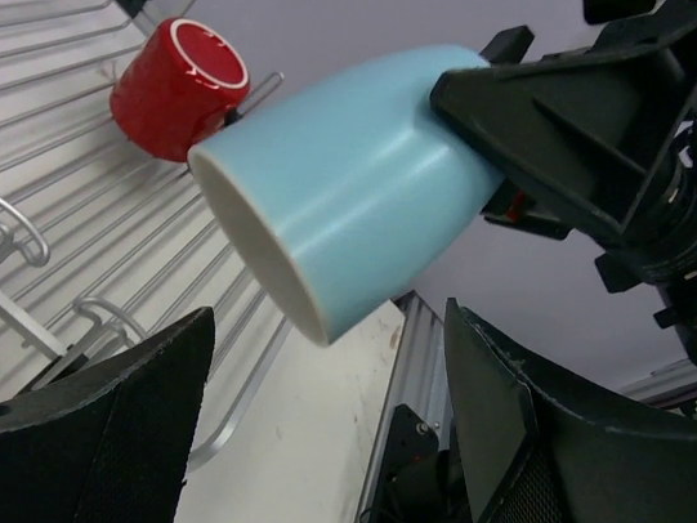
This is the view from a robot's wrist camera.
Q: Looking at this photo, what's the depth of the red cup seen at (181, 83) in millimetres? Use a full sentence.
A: From where the picture was taken, the red cup seen at (181, 83) is about 375 mm away.
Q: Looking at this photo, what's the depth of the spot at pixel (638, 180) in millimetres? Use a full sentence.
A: From where the picture was taken, the spot at pixel (638, 180) is about 168 mm away.
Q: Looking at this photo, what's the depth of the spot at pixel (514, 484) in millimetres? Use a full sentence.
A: From where the picture was taken, the spot at pixel (514, 484) is about 97 mm away.
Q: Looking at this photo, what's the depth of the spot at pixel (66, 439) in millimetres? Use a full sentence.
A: From where the picture was taken, the spot at pixel (66, 439) is about 80 mm away.
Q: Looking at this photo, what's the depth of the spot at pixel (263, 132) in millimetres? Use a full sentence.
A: From where the picture was taken, the spot at pixel (263, 132) is about 148 mm away.
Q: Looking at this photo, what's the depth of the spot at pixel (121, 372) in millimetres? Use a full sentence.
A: From where the picture was taken, the spot at pixel (121, 372) is about 100 mm away.
